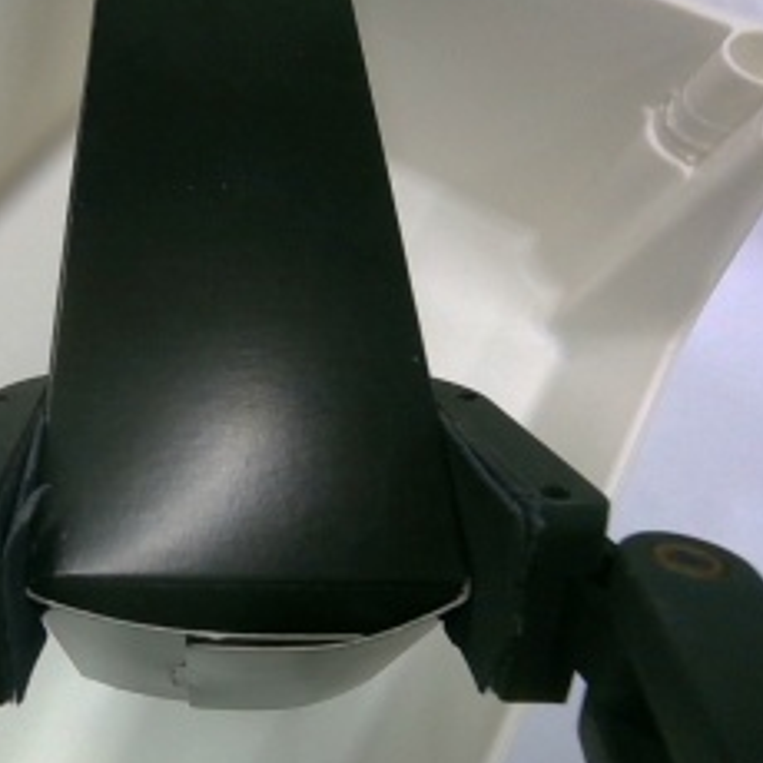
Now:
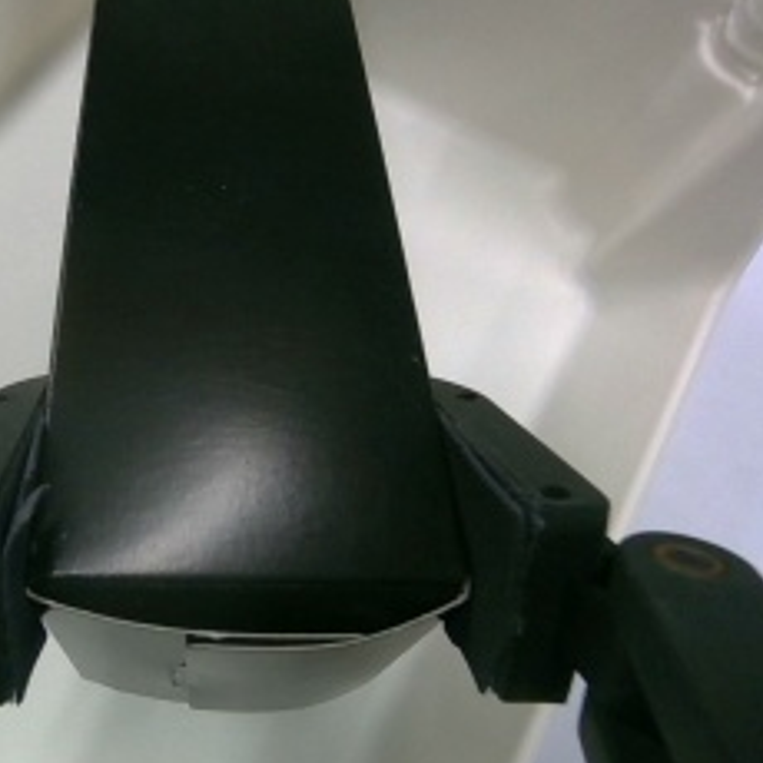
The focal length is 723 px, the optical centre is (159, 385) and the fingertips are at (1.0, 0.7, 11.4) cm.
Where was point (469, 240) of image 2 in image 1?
[451, 291]
